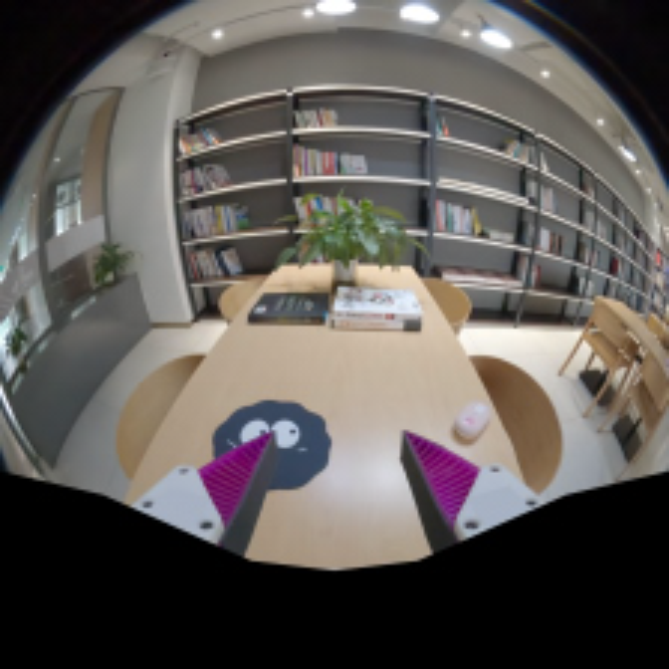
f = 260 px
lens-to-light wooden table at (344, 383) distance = 56 cm
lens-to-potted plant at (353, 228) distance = 77 cm
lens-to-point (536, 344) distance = 199 cm
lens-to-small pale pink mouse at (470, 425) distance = 40 cm
